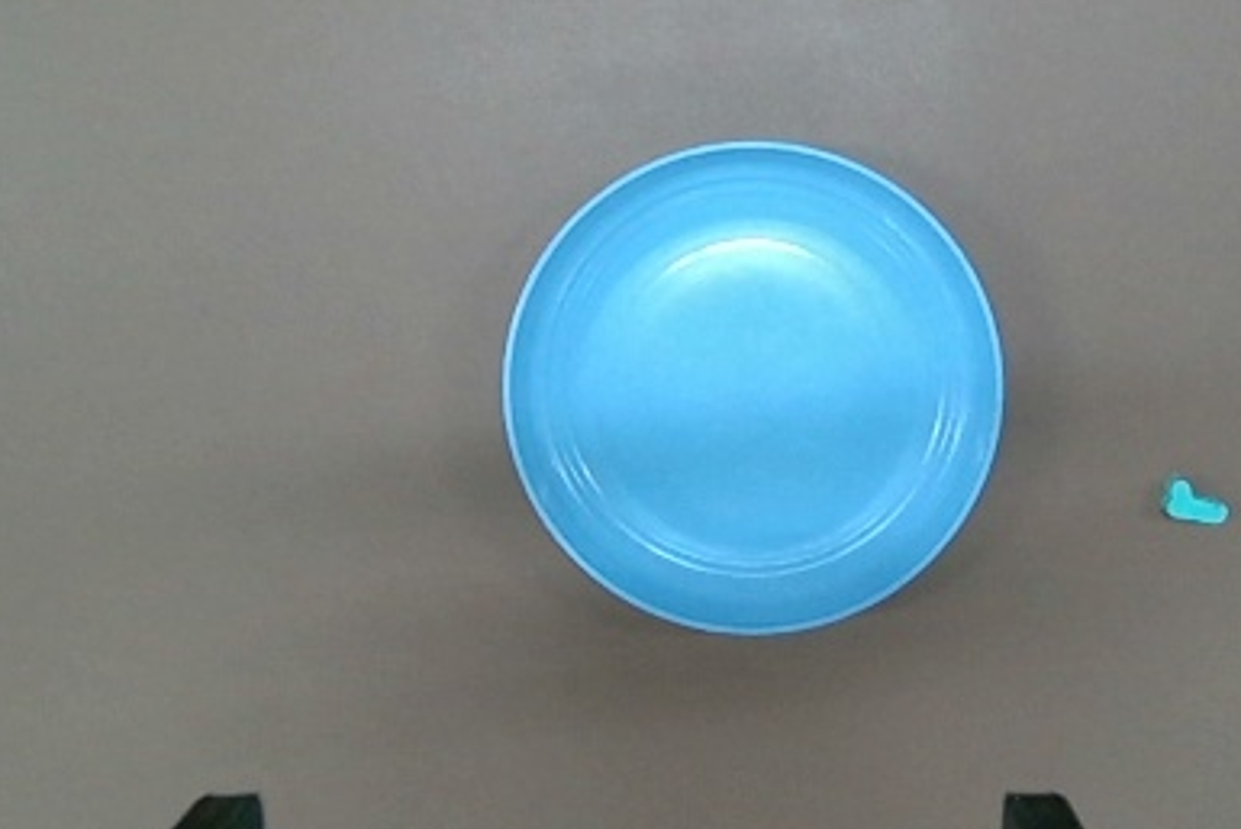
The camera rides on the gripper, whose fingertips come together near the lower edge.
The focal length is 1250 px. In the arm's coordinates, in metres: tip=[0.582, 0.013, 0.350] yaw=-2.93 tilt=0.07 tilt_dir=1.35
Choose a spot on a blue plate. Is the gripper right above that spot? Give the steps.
Blue plate: at (752, 349)
Spot straight below the gripper: (716, 371)
Gap right in the image ≈ 0.014 m
Gap up in the image ≈ 0.008 m
Image right, in the arm's axes = (cos(yaw), sin(yaw)) = (cos(-2.93), sin(-2.93)) = (-0.978, -0.210)
Image up, in the arm's axes = (-sin(yaw), cos(yaw)) = (0.210, -0.978)
Move = gap right × image right + gap up × image up = 0.014 × (-0.978, -0.210) + 0.008 × (0.210, -0.978) = (-0.012, -0.011) m
New position = tip + move = (0.582, 0.013) + (-0.012, -0.011) = (0.570, 0.002) m
Distance to move = √((-0.012)² + (-0.011)²) = 0.016 m
Lined up (within 0.02 m)? 0.016 < 0.02, so yes
